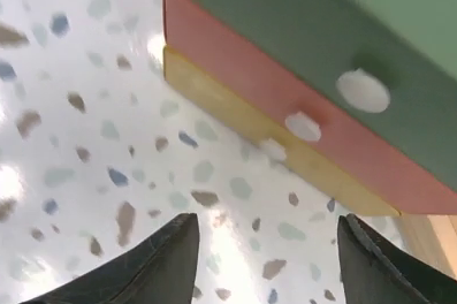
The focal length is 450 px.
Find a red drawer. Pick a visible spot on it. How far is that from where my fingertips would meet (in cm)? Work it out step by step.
Where the fingertips would meet: at (266, 225), depth ≈ 14.9 cm
Red drawer: at (229, 57), depth ≈ 23.1 cm
Ahead = object depth − fingertip depth = 23.1 − 14.9 = 8.2 cm
Right of the fingertips ≈ -1.9 cm
Down from the fingertips ≈ -7.6 cm
Total distance = √(ahead² + right² + down²) = √(8.2² + (-1.9)² + (-7.6)²) = 11.3 cm
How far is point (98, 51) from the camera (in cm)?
33.4
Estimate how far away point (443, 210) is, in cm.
25.1
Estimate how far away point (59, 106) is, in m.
0.32
